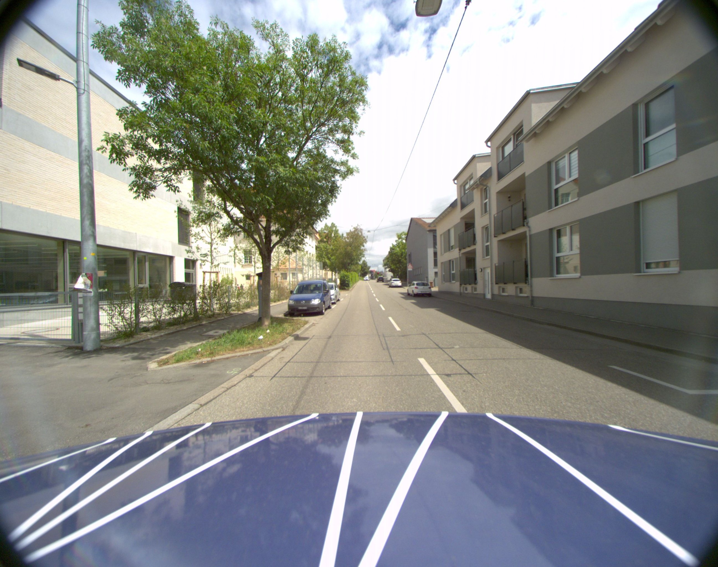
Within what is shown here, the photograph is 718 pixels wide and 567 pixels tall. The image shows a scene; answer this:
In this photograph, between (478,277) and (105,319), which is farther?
(478,277)

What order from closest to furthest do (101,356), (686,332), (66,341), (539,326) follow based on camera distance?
(101,356) < (686,332) < (66,341) < (539,326)

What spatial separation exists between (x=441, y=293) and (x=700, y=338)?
62.8 ft

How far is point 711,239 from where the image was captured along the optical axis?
228 inches

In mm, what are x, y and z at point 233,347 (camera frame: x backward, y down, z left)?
(-5948, 1450, 2991)

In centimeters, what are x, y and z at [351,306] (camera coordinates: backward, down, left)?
(-1696, 138, 58)

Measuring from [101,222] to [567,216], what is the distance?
825 inches

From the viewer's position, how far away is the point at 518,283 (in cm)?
1295

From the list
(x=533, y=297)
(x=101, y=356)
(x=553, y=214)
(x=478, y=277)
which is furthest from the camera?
(x=478, y=277)

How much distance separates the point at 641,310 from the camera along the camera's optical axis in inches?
289

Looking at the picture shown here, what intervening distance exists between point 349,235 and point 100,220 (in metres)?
28.0

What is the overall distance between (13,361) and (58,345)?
2.91 ft

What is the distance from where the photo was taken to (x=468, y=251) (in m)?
19.5

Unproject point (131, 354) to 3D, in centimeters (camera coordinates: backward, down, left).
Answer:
(-598, 162, 541)

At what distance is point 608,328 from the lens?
25.5 ft

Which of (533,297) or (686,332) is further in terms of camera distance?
(533,297)

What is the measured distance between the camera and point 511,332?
318 inches

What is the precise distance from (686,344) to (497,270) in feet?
31.3

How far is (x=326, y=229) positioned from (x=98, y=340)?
191ft

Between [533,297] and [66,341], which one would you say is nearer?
[66,341]

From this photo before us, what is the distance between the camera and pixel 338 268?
134 ft

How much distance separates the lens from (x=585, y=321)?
8832 millimetres

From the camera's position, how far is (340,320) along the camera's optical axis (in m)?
11.4
